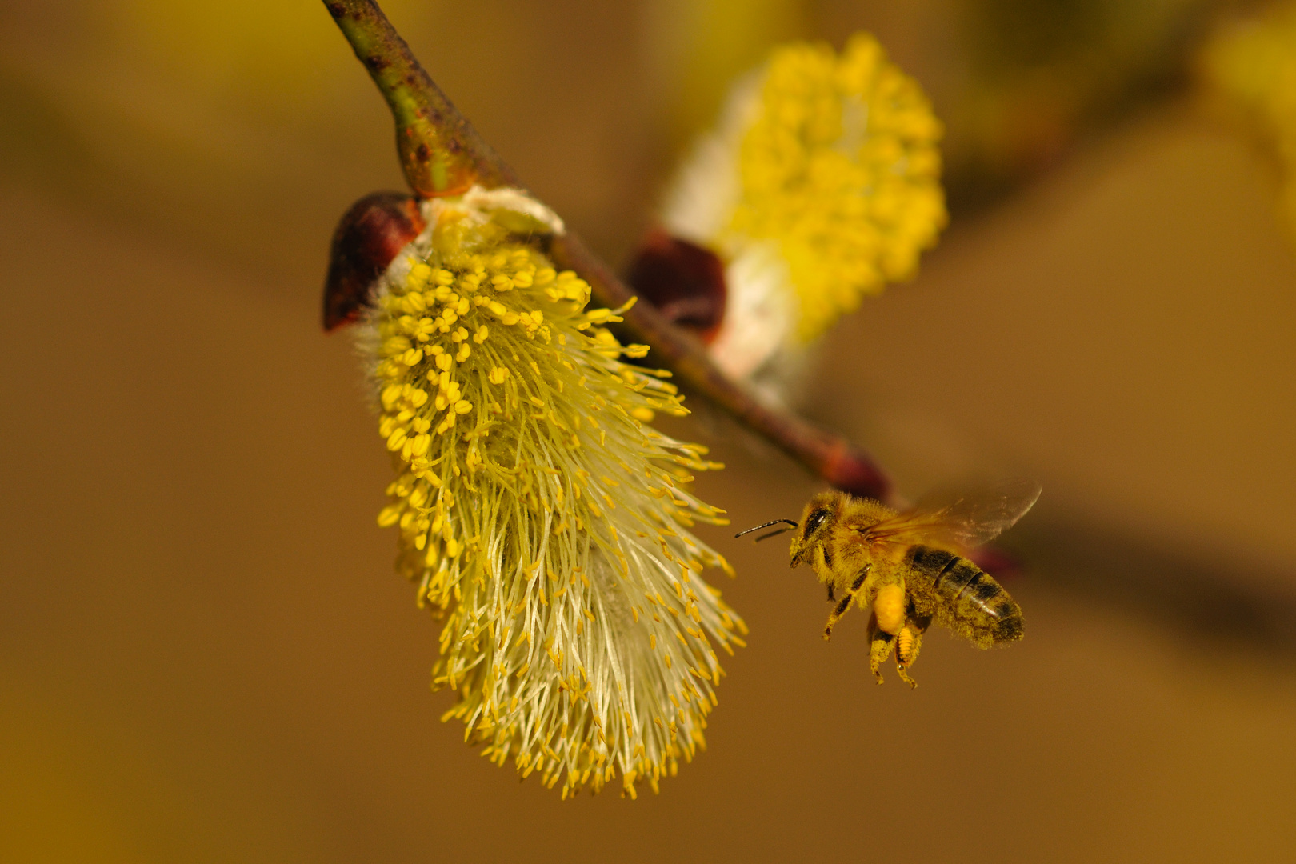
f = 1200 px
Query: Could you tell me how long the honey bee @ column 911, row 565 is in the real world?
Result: 1.6 centimeters
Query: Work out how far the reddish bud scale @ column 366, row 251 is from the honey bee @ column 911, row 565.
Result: 3.3 centimeters
